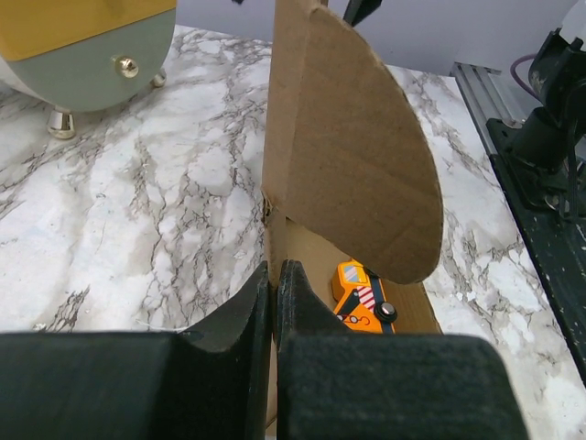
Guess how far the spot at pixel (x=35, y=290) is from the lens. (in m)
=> ~0.257 metres.
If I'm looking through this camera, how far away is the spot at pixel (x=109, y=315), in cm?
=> ~25.2 centimetres.
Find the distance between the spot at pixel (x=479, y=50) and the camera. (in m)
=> ~0.661 metres.
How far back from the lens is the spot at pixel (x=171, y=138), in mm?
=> ~406 millimetres.
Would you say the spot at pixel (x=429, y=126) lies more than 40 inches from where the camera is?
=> No.
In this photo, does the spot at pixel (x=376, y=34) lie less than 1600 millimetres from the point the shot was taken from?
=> Yes.
